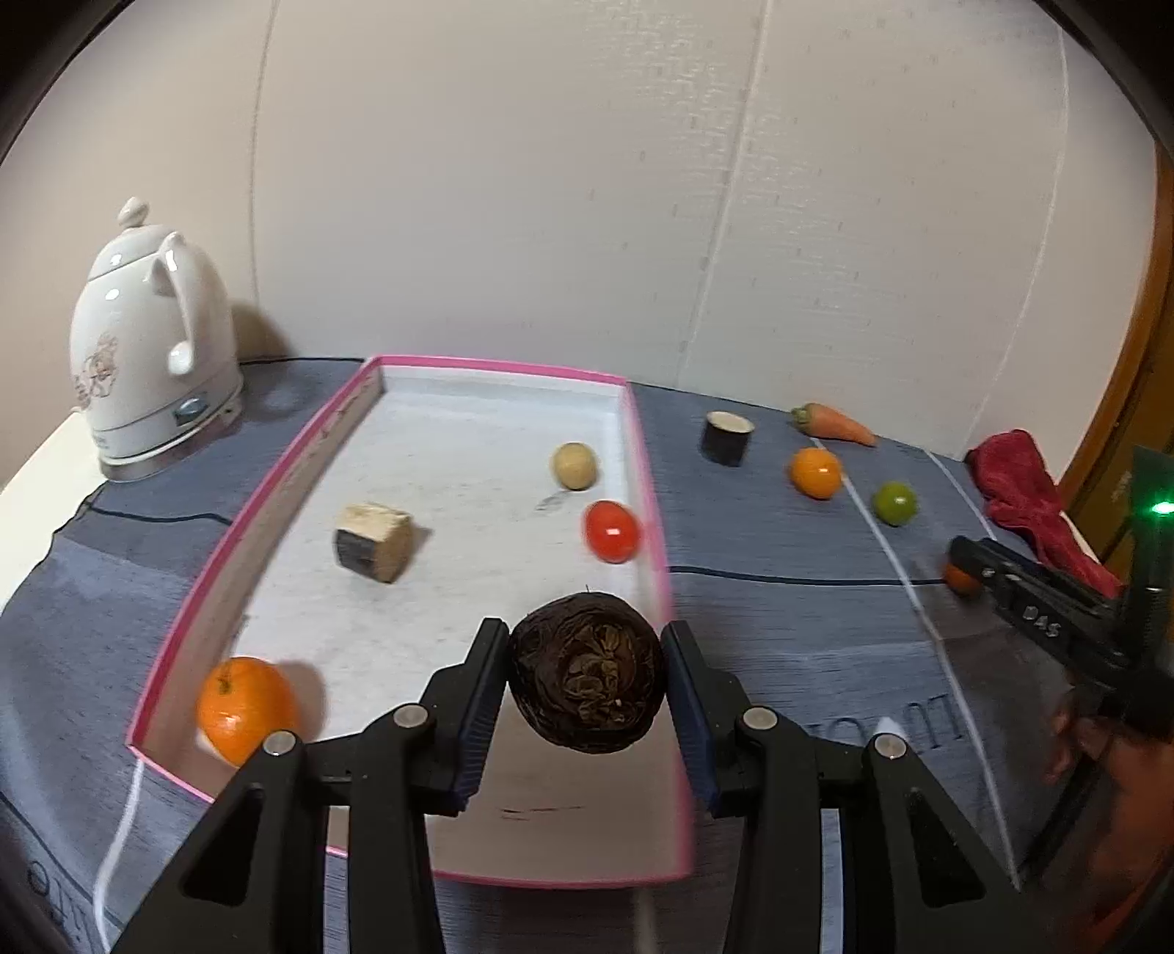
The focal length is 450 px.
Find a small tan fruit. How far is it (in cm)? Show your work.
Position in the image: (574, 464)
Edges: (574, 442), (574, 491)
Apparent size = 491 − 442 = 49 px
Real size ≈ 2.7 cm
Distance = focal length × real size / apparent size = 450 × 2.7 / 49 = 24.8 cm
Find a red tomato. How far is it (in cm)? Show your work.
Position in the image: (611, 530)
Edges: (613, 500), (613, 563)
Apparent size = 563 − 500 = 63 px
Real size ≈ 2.9 cm
Distance = focal length × real size / apparent size = 450 × 2.9 / 63 = 20.7 cm
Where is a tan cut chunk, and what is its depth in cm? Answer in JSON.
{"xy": [373, 541], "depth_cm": 16.8}
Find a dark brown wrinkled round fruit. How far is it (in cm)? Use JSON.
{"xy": [588, 672], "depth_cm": 10.0}
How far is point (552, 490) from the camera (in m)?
0.252
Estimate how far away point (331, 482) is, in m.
0.229
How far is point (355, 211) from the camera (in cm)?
26.2
